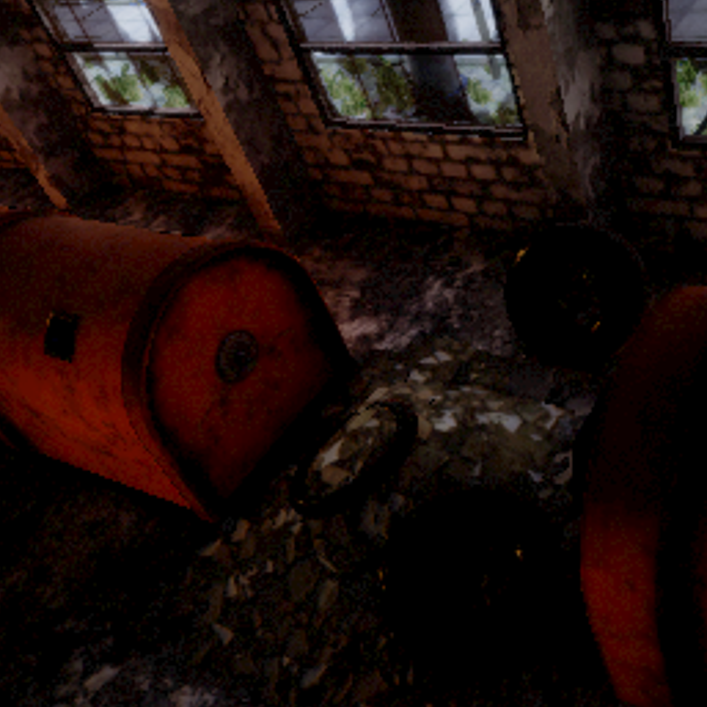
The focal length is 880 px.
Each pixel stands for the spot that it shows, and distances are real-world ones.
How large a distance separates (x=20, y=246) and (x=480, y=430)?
477 cm

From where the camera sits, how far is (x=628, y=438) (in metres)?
4.72

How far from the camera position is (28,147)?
1392 centimetres

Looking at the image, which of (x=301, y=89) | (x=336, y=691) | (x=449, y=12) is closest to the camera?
(x=336, y=691)

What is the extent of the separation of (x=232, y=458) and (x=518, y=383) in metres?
2.76

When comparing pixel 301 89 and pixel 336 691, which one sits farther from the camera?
pixel 301 89

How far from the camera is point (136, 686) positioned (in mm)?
7661

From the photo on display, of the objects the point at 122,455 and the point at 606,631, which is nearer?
the point at 606,631

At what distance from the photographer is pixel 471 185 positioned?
33.2ft

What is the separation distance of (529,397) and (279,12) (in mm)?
5244

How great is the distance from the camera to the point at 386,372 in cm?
931

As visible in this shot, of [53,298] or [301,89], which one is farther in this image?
[301,89]

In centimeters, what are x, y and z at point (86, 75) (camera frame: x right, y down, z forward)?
(-370, -405, 1365)

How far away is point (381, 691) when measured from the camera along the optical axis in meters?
6.68

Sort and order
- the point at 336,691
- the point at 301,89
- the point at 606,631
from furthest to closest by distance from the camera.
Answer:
the point at 301,89 > the point at 336,691 > the point at 606,631

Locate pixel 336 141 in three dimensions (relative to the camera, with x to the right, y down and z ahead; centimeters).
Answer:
(-13, -262, 1100)

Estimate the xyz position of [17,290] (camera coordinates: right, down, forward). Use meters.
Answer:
(-2.93, -0.60, 8.78)

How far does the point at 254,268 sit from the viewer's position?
835cm

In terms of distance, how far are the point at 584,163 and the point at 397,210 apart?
3.58 metres

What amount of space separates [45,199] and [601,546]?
12.5m

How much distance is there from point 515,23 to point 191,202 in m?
7.46

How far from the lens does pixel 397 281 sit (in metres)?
10.4

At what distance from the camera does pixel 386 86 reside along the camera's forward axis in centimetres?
1504
